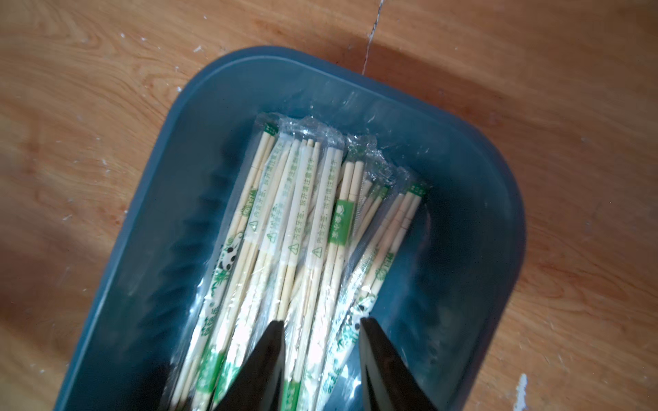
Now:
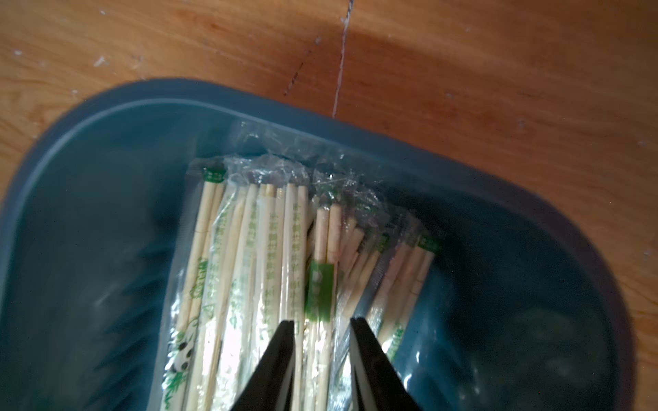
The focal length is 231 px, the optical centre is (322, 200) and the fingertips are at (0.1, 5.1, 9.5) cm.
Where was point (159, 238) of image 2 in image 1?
[224, 168]
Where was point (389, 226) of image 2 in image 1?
[390, 179]
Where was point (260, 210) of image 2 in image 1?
[302, 155]
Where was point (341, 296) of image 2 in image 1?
[353, 228]
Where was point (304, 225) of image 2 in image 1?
[337, 175]
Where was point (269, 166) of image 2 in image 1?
[311, 125]
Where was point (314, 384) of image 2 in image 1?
[328, 284]
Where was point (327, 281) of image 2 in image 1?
[347, 214]
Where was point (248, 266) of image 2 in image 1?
[286, 196]
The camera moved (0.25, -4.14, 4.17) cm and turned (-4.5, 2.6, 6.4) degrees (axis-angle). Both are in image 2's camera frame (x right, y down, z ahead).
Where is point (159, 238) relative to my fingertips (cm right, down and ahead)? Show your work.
Match in image 1: (224, 168)
Lens distortion: small
Corrected for the turn = (224, 168) rotated by (4.5, -2.6, -6.4) degrees = (206, 161)
Disparity in y = 161 - 238 = -77 px
Pixels from centre = 161 - 200 = -39 px
Depth = (focal length × move down - pixels from centre × move ahead) / disparity = (231 × (-4.14) - (-39) × 4.17) / (-77) = (-956.34 - (-162.63)) / (-77) = -793.71 / (-77) = 10.3 cm
Right of the camera = (x - centre x) × depth / focal length = (159 - 322) × 10.3 / 231 = -7.3 cm
Down from the camera = (y - centre y) × depth / focal length = (238 - 200) × 10.3 / 231 = 1.7 cm
From the fingertips = (right, down, depth) - fingertips = (-7.3, 1.7, 10.3) - (0.1, 5.1, 9.5) = (-7.4, -3.4, 0.8) cm
Would the fingertips close on that exact spot? no
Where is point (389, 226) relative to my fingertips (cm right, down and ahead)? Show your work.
Match in image 1: (390, 179)
Lens distortion: small
Corrected for the turn = (390, 179) rotated by (4.5, -2.6, -6.4) degrees = (376, 154)
Disparity in y = 154 - 226 = -72 px
Pixels from centre = 154 - 200 = -46 px
Depth = (focal length × move down - pixels from centre × move ahead) / disparity = (231 × (-4.14) - (-46) × 4.17) / (-72) = (-956.34 - (-191.82)) / (-72) = -764.52 / (-72) = 10.6 cm
Right of the camera = (x - centre x) × depth / focal length = (389 - 322) × 10.6 / 231 = 3.1 cm
Down from the camera = (y - centre y) × depth / focal length = (226 - 200) × 10.6 / 231 = 1.2 cm
From the fingertips = (right, down, depth) - fingertips = (3.1, 1.2, 10.6) - (0.1, 5.1, 9.5) = (3.0, -3.9, 1.1) cm
Would the fingertips close on that exact spot? no
